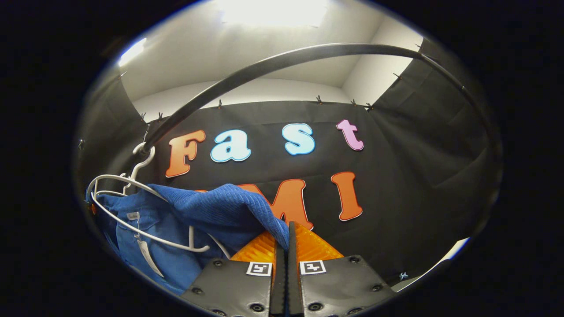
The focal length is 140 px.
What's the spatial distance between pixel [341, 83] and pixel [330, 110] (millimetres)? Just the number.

1811

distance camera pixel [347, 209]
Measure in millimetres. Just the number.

636

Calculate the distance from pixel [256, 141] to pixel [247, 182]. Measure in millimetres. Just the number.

284

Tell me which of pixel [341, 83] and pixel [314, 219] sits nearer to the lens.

pixel [314, 219]

